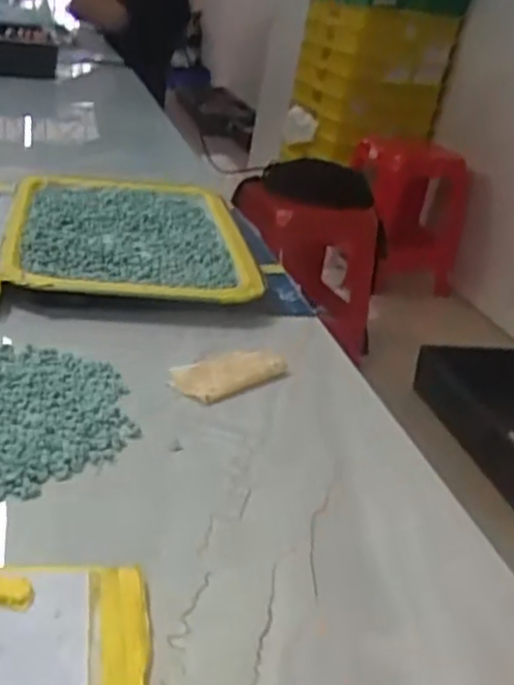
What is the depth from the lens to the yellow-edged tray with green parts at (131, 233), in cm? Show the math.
Edge pixels: (0, 258), (263, 277)
Real span across the line of sight ≈ 21.5 cm
Apparent span = √((263 - 0)² + (277 - 258)²) = 264 px
Focal length ≈ 740 px
Depth = focal length · real span / apparent span = 740 · 21.5 / 264 = 60.3 cm
